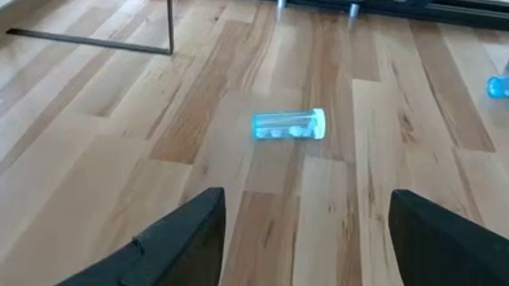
fingertips to the teal bottle, forward component along the gripper's pointing direction only?
a) 0.16 metres
b) 0.40 metres
c) 0.26 metres
d) 0.11 metres
c
Hey, is the hand aimed at the teal bottle to within about 0.03 metres?
a) Yes
b) No
b
